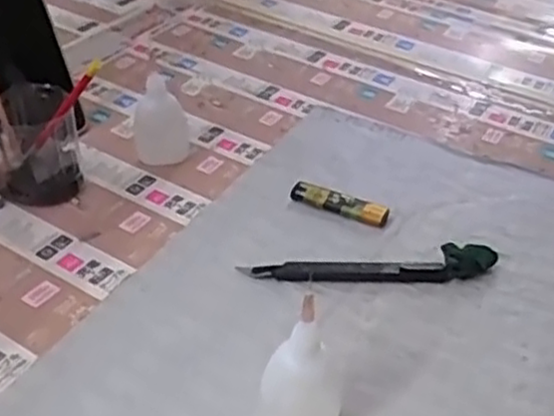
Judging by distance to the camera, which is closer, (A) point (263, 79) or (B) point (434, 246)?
(B) point (434, 246)

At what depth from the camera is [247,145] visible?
64.2cm

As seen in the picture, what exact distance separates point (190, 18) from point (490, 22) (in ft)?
1.197

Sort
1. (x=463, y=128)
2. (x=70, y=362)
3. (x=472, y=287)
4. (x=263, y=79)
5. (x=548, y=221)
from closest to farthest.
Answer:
(x=70, y=362) → (x=472, y=287) → (x=548, y=221) → (x=463, y=128) → (x=263, y=79)

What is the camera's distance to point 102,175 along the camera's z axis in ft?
1.979

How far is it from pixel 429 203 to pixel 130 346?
26.7 cm

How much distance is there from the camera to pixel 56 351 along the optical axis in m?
0.457

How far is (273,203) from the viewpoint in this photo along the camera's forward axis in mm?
578

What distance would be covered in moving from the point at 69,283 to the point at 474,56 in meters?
0.498

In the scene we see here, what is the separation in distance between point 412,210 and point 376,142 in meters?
0.106

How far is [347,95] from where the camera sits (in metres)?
0.710

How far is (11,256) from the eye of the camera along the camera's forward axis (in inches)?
20.66

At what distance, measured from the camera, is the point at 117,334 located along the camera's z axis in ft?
1.537

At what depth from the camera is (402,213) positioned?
0.568m

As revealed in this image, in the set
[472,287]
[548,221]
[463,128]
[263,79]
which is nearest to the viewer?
[472,287]

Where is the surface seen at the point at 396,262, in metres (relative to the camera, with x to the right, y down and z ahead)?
(0.086, 0.039, 0.511)

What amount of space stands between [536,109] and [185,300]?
407mm

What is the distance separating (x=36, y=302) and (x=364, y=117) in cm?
34.9

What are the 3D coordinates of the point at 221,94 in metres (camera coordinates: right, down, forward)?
(-0.056, -0.114, 0.712)

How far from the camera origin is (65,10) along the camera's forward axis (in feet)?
2.775

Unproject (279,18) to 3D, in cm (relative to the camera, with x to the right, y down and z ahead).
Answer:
(0.3, -22.5, 83.9)

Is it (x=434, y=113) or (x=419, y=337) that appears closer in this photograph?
(x=419, y=337)
